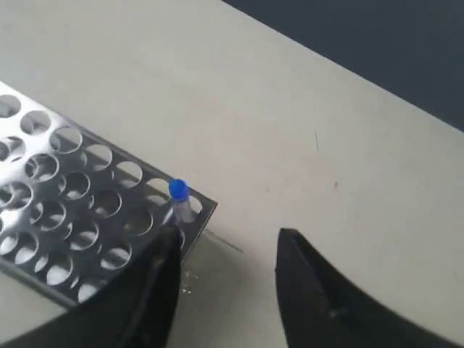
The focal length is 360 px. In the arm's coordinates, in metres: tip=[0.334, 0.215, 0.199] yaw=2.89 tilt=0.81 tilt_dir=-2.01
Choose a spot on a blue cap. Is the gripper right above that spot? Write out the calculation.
Blue cap: pixel (177, 186)
Spot straight below the gripper: (177, 299)
Offset right in the image ≈ -0.013 m
Offset up in the image ≈ 0.061 m
Image right, in the arm's axes = (cos(yaw), sin(yaw)) = (cos(2.89), sin(2.89)) = (-0.969, 0.249)
Image up, in the arm's axes = (-sin(yaw), cos(yaw)) = (-0.249, -0.969)
Move = offset right × image right + offset up × image up = -0.013 × (-0.969, 0.249) + 0.061 × (-0.249, -0.969) = (-0.003, -0.062) m
Goal = tip + move = (0.334, 0.215) + (-0.003, -0.062) = (0.331, 0.153) m
Length of the move = √((-0.003)² + (-0.062)²) = 0.062 m
Lined up (within 0.02 m)? 0.062 ≥ 0.02, so no
